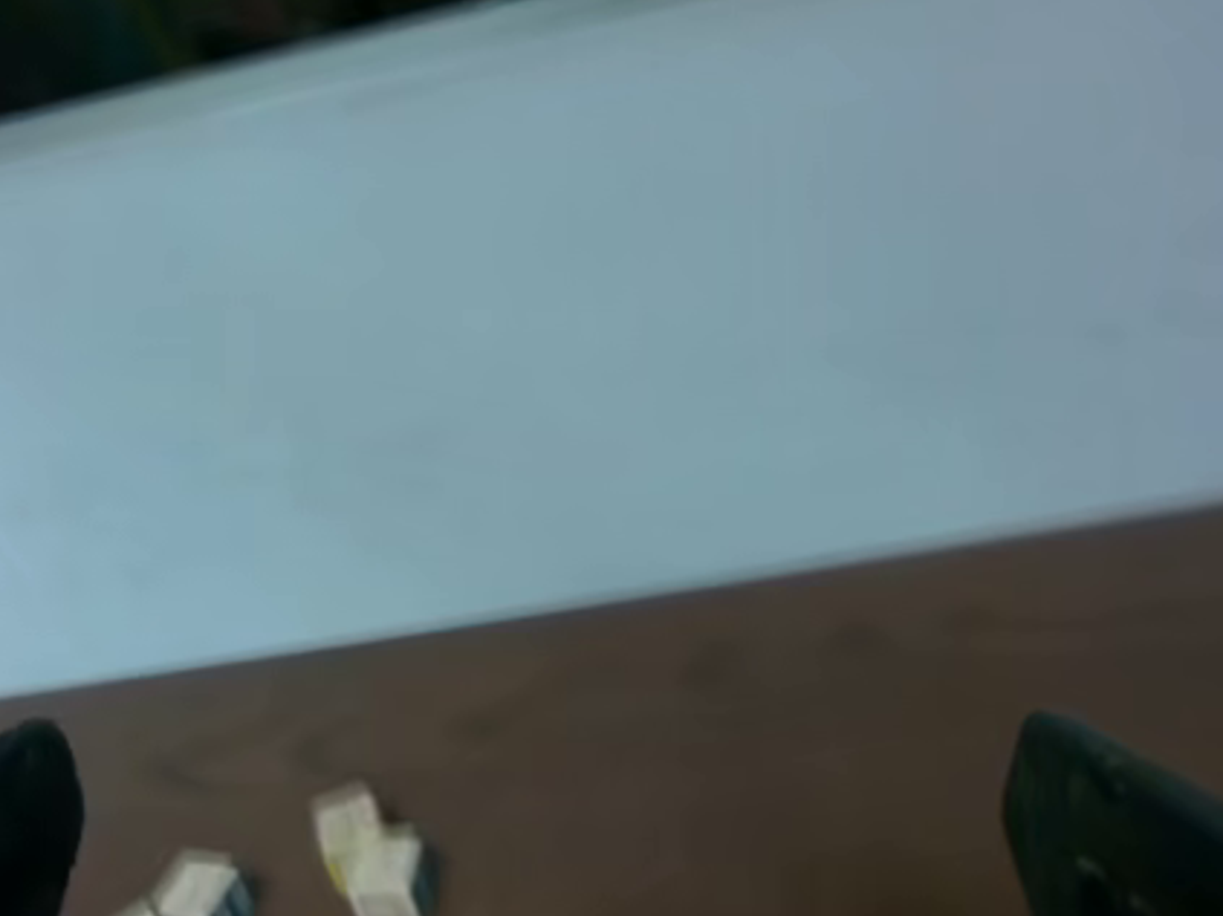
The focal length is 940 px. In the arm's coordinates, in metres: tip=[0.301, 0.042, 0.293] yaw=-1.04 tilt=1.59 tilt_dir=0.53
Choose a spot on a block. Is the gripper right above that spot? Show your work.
Block: at (200, 894)
Going straight down, the gripper lands: below the image
Error right in the image ≈ -0.219 m
Error up in the image ≈ 0.247 m
Image right, in the arm's axes = (cos(yaw), sin(yaw)) = (cos(-1.04), sin(-1.04)) = (0.506, -0.862)
Image up, in the arm's axes = (-sin(yaw), cos(yaw)) = (0.862, 0.506)
Move = error right * image right + error up * image up = -0.219 * (0.506, -0.862) + 0.247 * (0.862, 0.506) = (0.102, 0.314) m
Goal = tip + move = (0.301, 0.042) + (0.102, 0.314) = (0.403, 0.356) m
Distance to move = sqrt(0.102^2 + 0.314^2) = 0.330 m
Lined up (within 0.02 m)? 0.330 >= 0.02, so no
